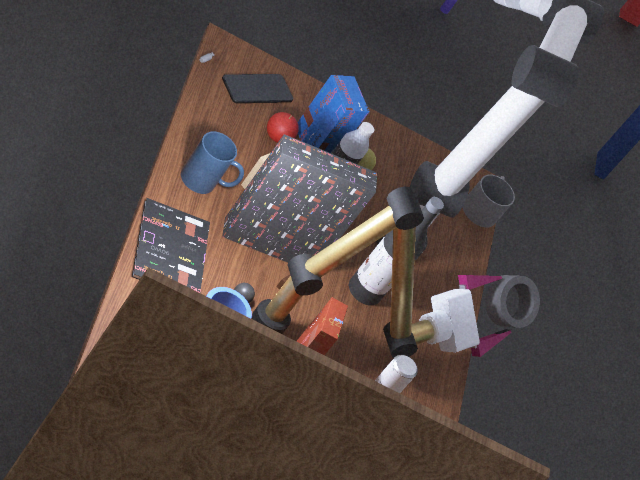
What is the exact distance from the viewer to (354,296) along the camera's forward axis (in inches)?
156.74

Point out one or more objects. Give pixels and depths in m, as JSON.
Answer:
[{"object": "book", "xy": [171, 244], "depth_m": 3.819}]

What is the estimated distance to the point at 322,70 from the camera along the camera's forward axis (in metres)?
5.372

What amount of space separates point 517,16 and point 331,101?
1.988m

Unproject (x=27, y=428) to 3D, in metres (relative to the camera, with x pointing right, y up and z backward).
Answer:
(-0.629, -0.405, -4.195)

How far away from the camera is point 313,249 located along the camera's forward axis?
3.918 m

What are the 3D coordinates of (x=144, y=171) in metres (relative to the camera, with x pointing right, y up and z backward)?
(-0.433, 0.169, -4.821)

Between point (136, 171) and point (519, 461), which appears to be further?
point (136, 171)

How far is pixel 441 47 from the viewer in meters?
5.685

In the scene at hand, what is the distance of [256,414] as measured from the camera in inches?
133.02

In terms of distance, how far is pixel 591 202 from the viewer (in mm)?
5575

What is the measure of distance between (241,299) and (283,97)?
640mm

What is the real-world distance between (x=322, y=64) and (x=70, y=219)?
107.1cm

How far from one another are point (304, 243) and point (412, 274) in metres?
0.287

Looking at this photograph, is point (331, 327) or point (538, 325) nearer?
point (331, 327)

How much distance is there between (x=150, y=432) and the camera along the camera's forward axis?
11.377 feet

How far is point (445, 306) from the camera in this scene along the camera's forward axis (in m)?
3.900

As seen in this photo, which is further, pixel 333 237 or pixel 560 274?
pixel 560 274
